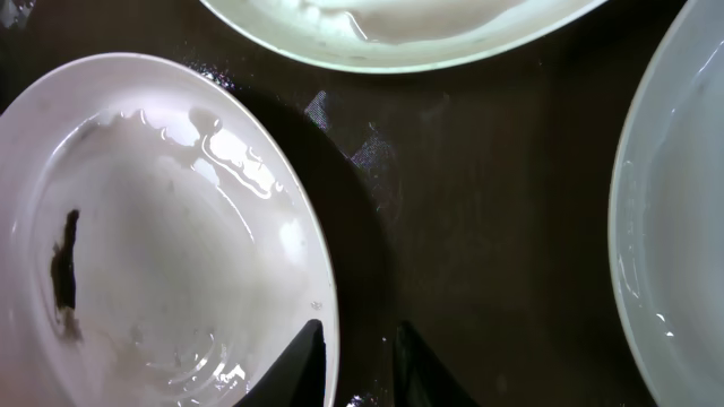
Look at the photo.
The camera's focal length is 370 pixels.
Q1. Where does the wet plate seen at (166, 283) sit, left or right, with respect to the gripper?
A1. In the photo, the wet plate seen at (166, 283) is found to the left of the gripper.

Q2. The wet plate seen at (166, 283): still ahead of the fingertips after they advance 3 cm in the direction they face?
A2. Yes

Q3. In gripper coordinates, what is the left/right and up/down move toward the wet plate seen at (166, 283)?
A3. The in-plane displacement from the gripper axis to the wet plate seen at (166, 283) amounts to 7.8 cm to the left and 2.0 cm down.

